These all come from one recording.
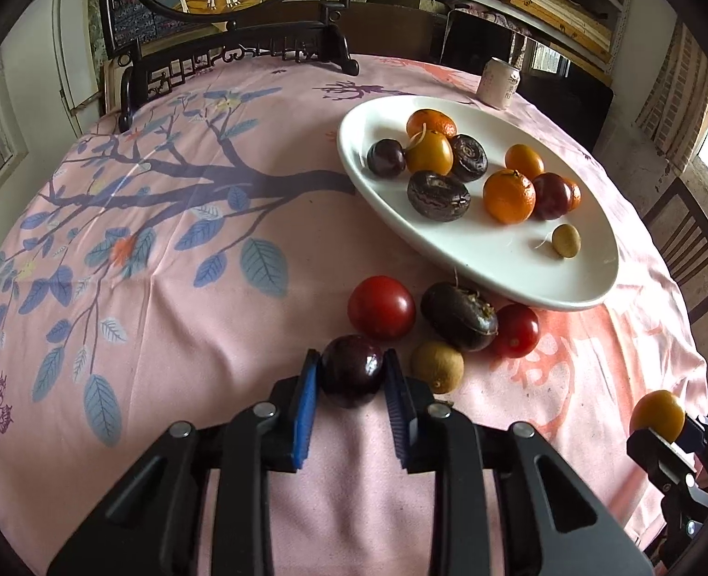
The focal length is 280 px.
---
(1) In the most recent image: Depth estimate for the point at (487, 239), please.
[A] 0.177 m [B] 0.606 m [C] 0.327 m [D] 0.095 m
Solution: [A] 0.177 m
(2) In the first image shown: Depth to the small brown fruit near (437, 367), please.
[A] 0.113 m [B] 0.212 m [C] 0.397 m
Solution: [A] 0.113 m
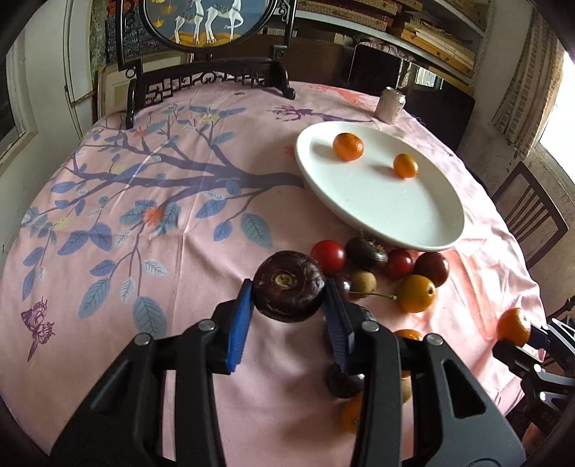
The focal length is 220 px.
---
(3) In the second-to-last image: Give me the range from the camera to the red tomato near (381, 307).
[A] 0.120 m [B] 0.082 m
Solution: [A] 0.120 m
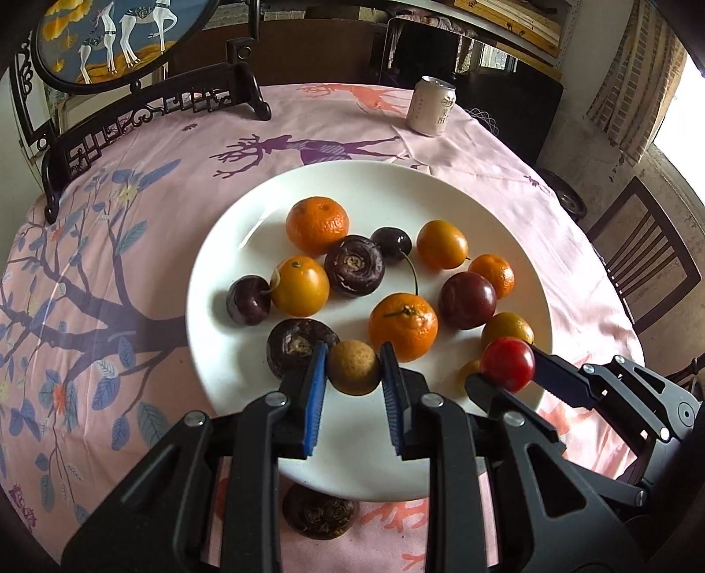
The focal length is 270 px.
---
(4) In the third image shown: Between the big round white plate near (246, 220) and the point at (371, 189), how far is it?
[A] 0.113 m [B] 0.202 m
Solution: [A] 0.113 m
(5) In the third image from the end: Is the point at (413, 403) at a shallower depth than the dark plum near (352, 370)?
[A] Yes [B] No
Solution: [A] Yes
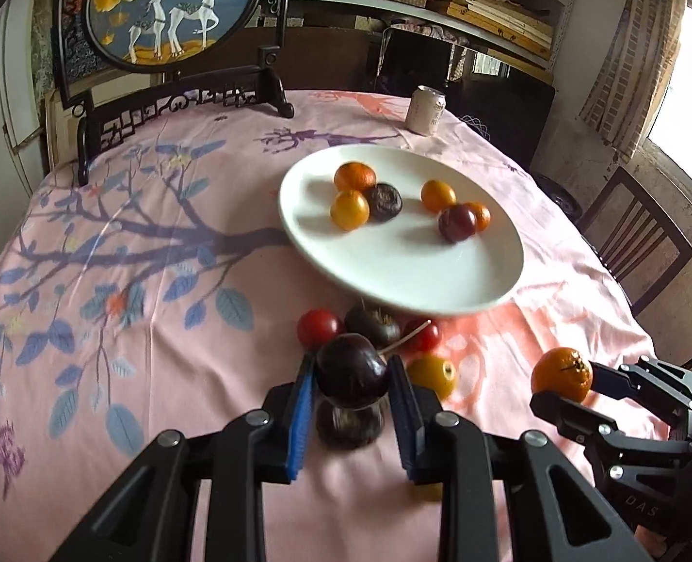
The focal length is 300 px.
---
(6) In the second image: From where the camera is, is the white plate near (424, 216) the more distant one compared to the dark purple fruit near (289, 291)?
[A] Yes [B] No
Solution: [A] Yes
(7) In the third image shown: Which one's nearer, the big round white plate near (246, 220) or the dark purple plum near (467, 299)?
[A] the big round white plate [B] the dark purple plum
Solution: [B] the dark purple plum
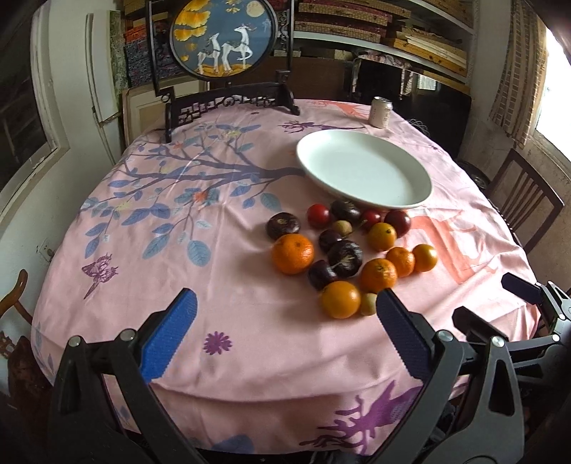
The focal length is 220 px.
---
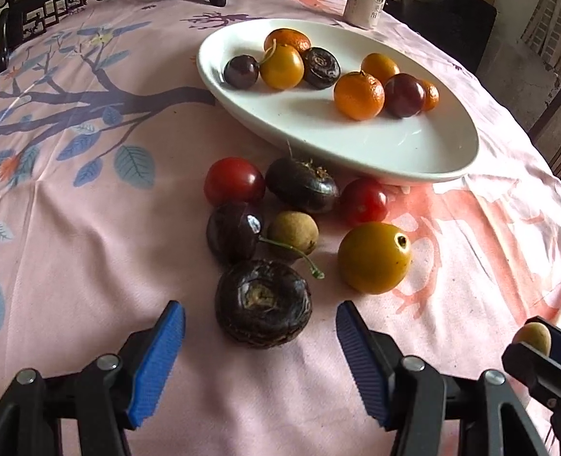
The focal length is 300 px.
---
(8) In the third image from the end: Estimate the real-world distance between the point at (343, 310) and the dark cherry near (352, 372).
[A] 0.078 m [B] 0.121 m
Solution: [B] 0.121 m
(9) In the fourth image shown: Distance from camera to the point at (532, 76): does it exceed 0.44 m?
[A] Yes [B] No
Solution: [A] Yes
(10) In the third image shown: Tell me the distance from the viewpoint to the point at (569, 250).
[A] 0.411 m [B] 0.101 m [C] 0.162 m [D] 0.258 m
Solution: [D] 0.258 m
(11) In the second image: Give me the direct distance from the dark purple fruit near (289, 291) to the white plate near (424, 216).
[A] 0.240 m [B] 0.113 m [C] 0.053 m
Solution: [A] 0.240 m
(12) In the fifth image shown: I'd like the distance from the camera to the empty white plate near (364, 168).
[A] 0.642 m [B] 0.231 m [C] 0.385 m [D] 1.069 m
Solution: [C] 0.385 m
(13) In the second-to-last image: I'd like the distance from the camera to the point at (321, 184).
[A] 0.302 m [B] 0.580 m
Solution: [A] 0.302 m
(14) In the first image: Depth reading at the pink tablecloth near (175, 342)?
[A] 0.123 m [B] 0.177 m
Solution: [A] 0.123 m
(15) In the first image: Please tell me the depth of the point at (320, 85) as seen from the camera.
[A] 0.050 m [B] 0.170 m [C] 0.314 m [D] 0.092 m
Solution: [C] 0.314 m
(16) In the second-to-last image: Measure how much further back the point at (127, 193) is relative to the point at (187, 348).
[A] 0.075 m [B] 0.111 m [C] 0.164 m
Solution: [C] 0.164 m
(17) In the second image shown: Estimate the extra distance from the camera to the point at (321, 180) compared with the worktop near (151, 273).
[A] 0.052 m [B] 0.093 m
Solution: [B] 0.093 m
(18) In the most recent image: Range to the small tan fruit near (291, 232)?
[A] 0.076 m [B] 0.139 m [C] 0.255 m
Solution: [B] 0.139 m
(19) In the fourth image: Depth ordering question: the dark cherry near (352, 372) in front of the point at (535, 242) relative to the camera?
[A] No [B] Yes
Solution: [B] Yes
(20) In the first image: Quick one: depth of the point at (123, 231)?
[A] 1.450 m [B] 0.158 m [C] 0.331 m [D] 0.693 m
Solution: [B] 0.158 m
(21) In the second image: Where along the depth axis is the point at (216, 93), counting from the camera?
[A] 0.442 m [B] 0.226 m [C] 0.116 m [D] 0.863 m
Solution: [A] 0.442 m
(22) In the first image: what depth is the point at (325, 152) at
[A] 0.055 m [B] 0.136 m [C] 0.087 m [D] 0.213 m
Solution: [D] 0.213 m
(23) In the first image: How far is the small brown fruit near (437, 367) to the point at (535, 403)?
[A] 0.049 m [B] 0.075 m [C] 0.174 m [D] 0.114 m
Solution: [B] 0.075 m
